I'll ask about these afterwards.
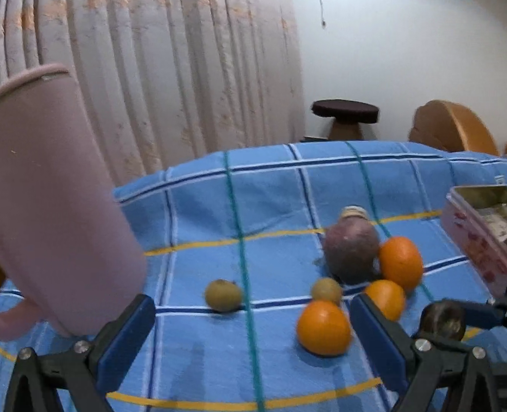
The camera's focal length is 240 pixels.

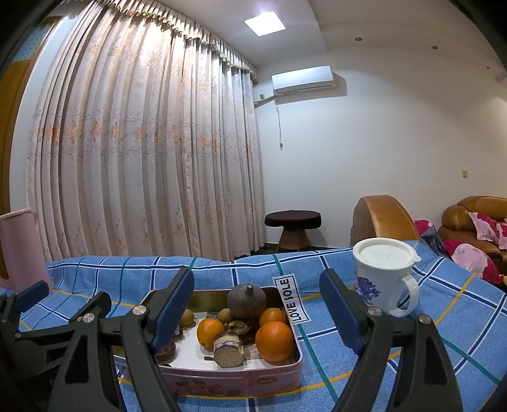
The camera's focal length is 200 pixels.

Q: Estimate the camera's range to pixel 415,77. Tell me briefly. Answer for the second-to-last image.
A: It's roughly 64.0 inches from the lens.
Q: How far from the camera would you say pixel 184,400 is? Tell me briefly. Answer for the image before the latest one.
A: Close to 4.2 inches.
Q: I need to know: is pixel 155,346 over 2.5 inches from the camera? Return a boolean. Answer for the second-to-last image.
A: True
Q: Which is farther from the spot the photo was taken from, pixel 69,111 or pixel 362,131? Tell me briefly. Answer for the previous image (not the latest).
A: I think pixel 362,131.
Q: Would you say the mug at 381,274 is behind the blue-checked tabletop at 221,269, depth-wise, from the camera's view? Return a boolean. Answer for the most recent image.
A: False
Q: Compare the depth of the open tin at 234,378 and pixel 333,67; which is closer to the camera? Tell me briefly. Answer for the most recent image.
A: The open tin at 234,378 is closest.
